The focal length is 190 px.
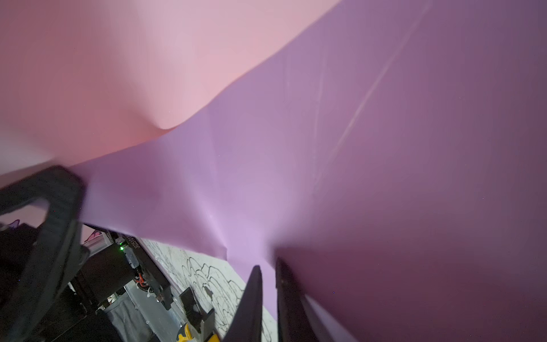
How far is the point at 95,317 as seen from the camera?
255 mm

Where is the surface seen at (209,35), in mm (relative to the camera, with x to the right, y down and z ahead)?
(-19, -39, 61)

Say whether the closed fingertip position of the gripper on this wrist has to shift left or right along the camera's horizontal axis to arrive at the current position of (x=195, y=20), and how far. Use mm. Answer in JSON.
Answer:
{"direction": "left", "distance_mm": 22}

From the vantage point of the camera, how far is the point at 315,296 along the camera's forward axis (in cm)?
8.8

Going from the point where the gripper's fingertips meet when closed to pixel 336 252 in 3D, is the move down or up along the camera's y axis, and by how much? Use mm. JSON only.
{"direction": "up", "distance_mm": 20}

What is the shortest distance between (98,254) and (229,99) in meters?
0.356

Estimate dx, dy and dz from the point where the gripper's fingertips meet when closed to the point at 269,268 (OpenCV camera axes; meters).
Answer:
(0.002, 0.001, 0.008)

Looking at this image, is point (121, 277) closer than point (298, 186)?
No

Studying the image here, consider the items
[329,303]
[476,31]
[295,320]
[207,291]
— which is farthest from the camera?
[207,291]

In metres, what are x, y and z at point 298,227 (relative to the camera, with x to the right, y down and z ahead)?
(0.012, 0.023, 0.079)

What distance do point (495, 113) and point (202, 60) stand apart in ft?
0.250

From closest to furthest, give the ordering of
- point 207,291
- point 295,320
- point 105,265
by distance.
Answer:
point 295,320, point 207,291, point 105,265

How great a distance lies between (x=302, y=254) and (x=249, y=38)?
0.078 m

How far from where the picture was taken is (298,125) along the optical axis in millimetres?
57

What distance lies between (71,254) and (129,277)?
24.0 centimetres

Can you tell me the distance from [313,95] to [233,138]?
0.033 metres

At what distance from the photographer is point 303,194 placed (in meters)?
0.070

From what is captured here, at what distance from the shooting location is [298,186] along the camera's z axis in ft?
0.229

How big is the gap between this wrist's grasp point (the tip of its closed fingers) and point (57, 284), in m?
0.114

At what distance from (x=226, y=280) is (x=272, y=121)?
132 millimetres

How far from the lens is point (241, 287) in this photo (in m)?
0.135

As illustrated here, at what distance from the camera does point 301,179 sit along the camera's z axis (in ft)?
0.221

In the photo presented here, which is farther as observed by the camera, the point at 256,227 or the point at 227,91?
the point at 256,227

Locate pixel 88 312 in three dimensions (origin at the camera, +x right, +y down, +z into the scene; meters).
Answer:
(-0.235, 0.179, 0.251)

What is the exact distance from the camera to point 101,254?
28.6cm

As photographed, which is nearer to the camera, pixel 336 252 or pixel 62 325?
pixel 336 252

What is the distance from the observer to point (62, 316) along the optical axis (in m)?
0.226
